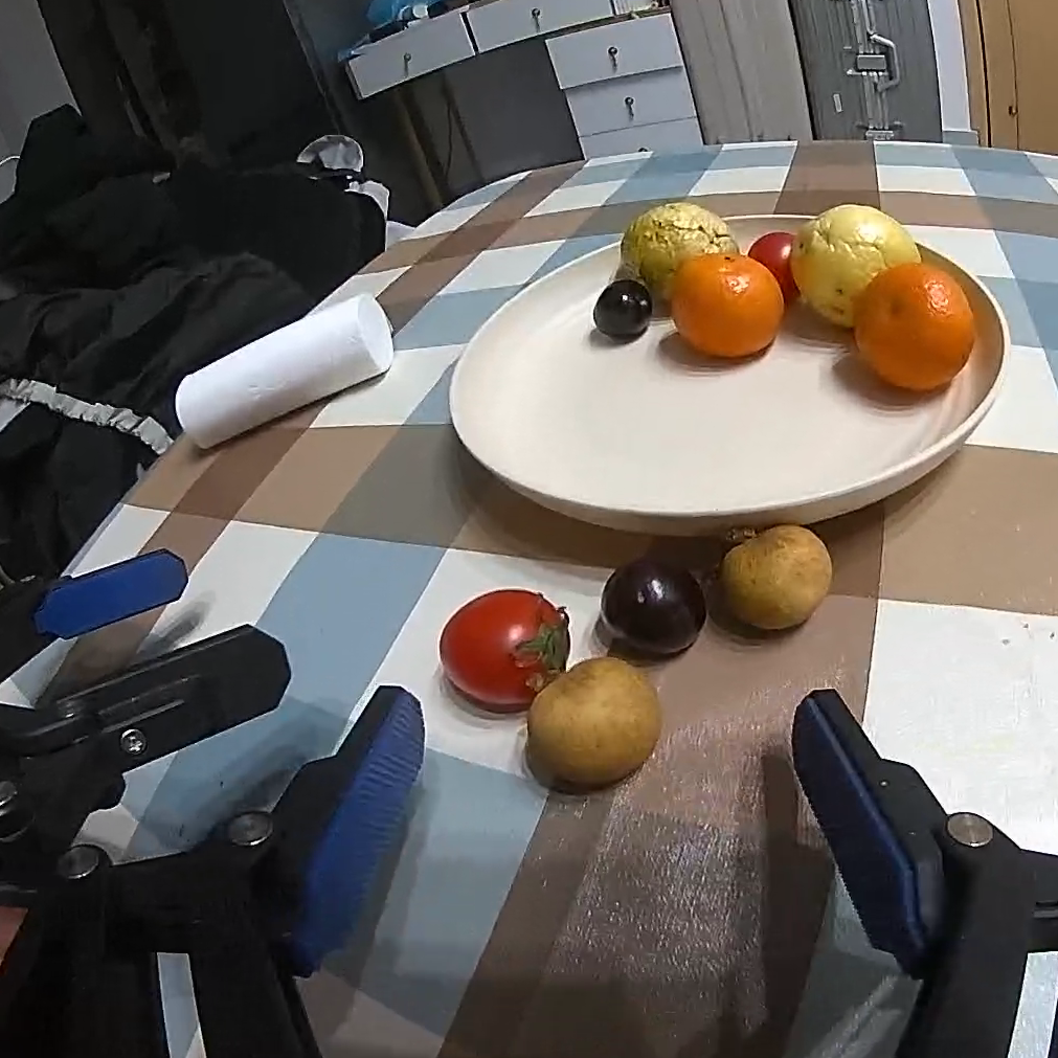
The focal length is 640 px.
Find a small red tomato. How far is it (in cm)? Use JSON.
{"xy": [502, 640], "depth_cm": 14.9}
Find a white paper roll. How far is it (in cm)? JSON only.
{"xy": [340, 347], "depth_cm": 29.9}
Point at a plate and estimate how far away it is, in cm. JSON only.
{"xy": [654, 437], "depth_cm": 21.9}
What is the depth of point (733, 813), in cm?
13.0
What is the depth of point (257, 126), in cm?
176.8
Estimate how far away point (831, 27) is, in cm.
126.1
